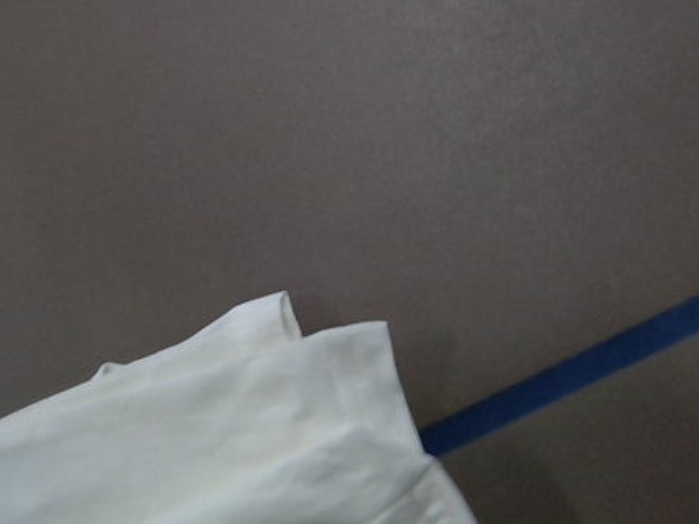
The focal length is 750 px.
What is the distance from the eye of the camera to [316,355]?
9.54 inches

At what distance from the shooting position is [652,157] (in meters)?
0.248

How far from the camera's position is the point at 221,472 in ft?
0.788

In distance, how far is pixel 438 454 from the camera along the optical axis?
0.236 m

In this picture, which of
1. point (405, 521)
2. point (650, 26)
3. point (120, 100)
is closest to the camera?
point (405, 521)

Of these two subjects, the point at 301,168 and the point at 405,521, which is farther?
the point at 301,168

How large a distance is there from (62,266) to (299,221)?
95 millimetres

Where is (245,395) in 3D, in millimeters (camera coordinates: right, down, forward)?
(-34, 44, 244)

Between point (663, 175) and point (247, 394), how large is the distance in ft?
0.489

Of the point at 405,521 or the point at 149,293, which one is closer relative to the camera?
the point at 405,521

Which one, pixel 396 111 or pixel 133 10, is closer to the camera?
pixel 396 111

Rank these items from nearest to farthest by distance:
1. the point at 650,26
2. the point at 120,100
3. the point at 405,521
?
1. the point at 405,521
2. the point at 650,26
3. the point at 120,100

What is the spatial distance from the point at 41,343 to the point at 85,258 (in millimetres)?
36

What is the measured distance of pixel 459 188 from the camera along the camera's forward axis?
0.837 feet

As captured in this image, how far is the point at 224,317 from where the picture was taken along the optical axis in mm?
261

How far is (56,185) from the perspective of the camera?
0.955ft

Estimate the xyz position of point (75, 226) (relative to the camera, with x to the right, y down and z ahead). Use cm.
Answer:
(-10.5, -1.4, 28.5)

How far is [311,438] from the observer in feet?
0.772

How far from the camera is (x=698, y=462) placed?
222mm

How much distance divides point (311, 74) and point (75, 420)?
14.9 cm

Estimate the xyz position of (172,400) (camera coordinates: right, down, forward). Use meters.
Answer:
(-0.060, 0.047, 0.249)

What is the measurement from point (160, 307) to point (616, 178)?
0.160 m
